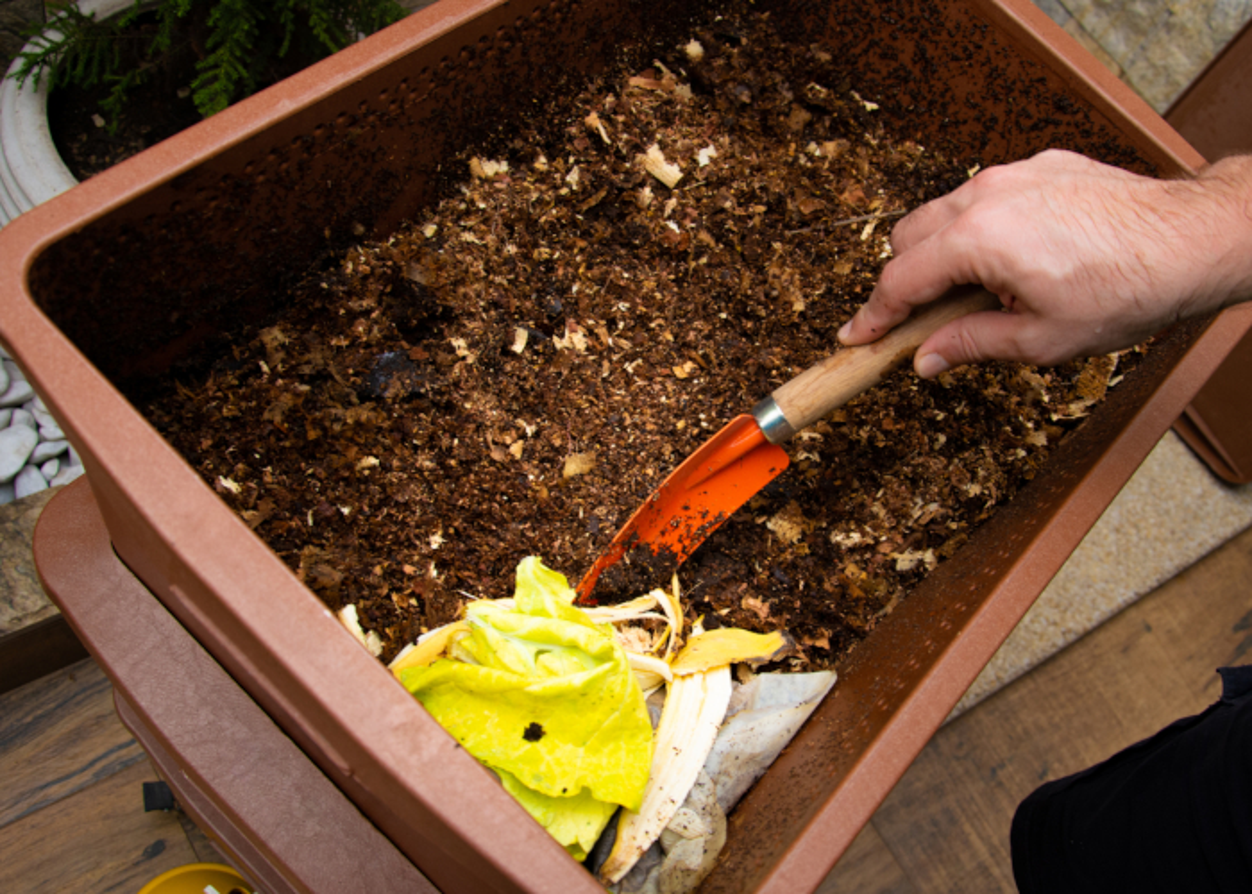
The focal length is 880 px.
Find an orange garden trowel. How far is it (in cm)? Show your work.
Position in the image: (761, 442)
Edge pixels: (578, 589), (979, 288)
Size in pixels = sqrt((979 - 578)**2 + (589 - 288)**2) = 501 px
True size ~ 22.6 cm
Depth = focal length * true size / size in pixels = 880 * 22.6 / 501 = 39.7 cm
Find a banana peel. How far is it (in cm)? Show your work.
Position in the image: (671, 764)
Edge pixels: (614, 882), (718, 667)
Size in pixels = sqrt((718 - 614)**2 + (882 - 667)**2) = 239 px
True size ~ 9.7 cm
Depth = focal length * true size / size in pixels = 880 * 9.7 / 239 = 35.7 cm
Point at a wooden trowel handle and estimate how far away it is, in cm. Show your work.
Position in the image: (868, 362)
Edge pixels: (762, 426), (986, 290)
Size in pixels = sqrt((986 - 762)**2 + (426 - 290)**2) = 262 px
True size ~ 10.7 cm
Depth = focal length * true size / size in pixels = 880 * 10.7 / 262 = 35.9 cm
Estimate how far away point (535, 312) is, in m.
0.436
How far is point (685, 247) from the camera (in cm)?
44.8
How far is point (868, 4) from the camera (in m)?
0.455
